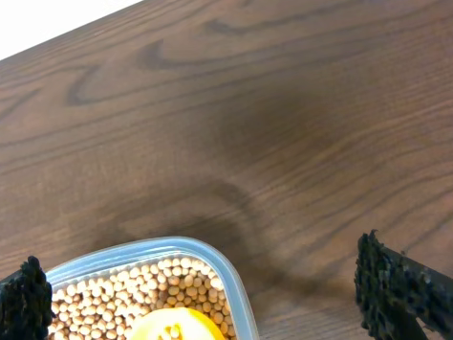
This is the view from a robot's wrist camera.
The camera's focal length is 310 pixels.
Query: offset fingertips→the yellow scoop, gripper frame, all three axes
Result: left 0.4 cm, down 8.2 cm and forward 5.4 cm
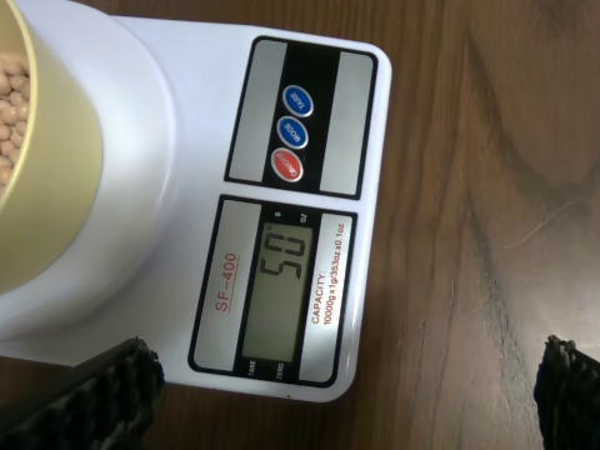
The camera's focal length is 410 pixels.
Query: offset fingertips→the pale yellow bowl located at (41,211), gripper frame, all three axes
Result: left 8.9 cm, up 2.4 cm and forward 3.5 cm
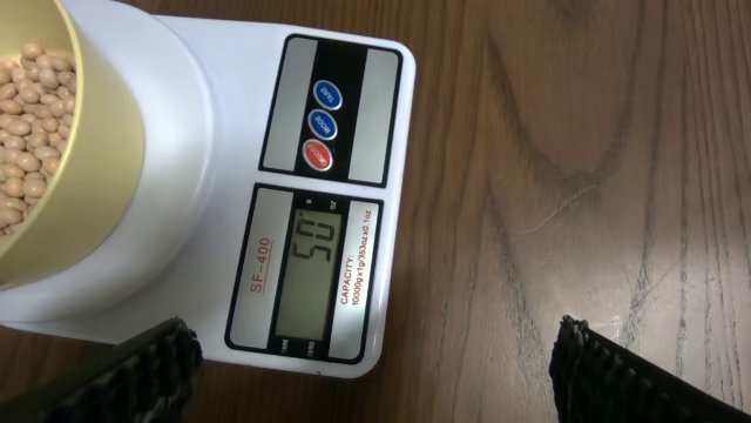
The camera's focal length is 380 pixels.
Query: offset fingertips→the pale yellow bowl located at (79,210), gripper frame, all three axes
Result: left 9.0 cm, up 2.2 cm and forward 3.2 cm
